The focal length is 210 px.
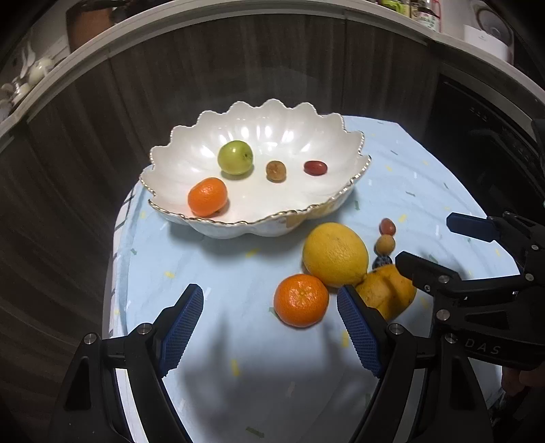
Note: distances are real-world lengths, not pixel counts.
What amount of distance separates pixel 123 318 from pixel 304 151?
0.335 metres

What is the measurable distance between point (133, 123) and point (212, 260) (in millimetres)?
467

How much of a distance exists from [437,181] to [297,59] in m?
0.430

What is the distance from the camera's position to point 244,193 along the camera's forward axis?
26.4 centimetres

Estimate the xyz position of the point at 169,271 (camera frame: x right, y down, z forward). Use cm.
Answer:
(-10.9, 4.3, 20.4)

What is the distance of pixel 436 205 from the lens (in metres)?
0.234

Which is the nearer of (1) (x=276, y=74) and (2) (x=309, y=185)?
(2) (x=309, y=185)

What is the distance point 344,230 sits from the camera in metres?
0.169

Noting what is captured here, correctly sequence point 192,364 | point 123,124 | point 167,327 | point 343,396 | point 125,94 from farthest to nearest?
point 123,124 → point 125,94 → point 192,364 → point 343,396 → point 167,327

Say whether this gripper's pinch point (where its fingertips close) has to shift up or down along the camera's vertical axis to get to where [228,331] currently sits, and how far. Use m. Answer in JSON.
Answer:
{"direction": "down", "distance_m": 0.053}

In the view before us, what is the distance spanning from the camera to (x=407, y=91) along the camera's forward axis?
49.1cm

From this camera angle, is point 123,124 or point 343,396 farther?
point 123,124

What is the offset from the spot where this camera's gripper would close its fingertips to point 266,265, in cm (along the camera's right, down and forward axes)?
(-0.3, -0.1, 7.5)

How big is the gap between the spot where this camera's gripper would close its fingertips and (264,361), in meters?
0.075

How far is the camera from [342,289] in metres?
0.109

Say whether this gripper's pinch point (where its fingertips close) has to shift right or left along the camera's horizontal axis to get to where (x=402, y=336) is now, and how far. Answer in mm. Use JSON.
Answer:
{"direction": "right", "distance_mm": 54}

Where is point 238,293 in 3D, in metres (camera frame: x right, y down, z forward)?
(-0.030, 0.058, 0.190)

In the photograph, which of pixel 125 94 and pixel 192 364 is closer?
pixel 192 364

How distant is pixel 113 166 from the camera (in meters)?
0.468

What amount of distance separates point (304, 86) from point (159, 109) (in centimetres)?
38.1

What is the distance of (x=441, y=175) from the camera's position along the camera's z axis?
0.268 meters

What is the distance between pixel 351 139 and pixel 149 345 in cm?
29.2

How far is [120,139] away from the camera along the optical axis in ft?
1.371

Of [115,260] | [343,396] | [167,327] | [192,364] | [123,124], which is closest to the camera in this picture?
[167,327]

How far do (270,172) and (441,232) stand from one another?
0.245 m

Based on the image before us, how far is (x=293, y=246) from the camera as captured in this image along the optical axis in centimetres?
21.7

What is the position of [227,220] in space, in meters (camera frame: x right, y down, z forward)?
(-0.048, -0.013, 0.235)
